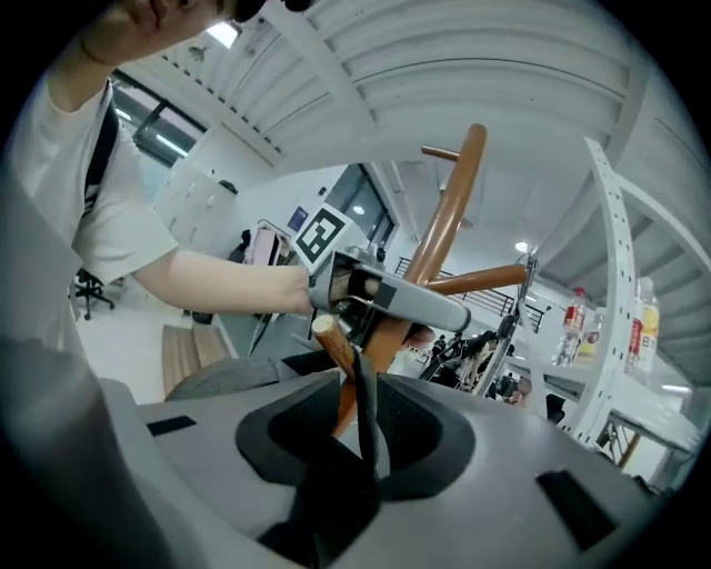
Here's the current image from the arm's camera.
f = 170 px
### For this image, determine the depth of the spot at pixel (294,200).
Around 2.73 meters.

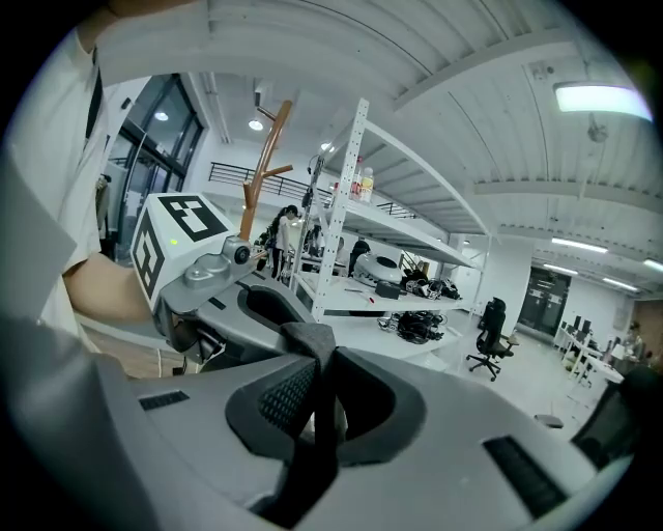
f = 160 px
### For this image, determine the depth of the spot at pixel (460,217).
Around 1.27 meters.

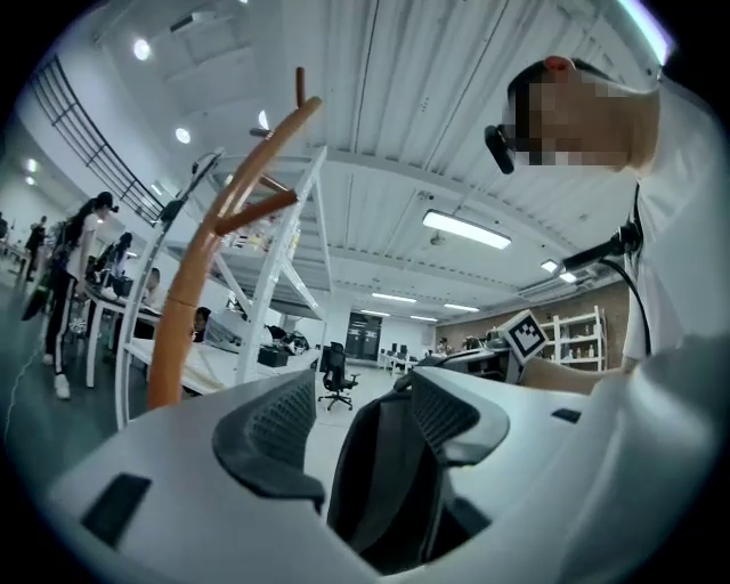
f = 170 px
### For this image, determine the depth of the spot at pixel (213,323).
Around 0.85 meters.

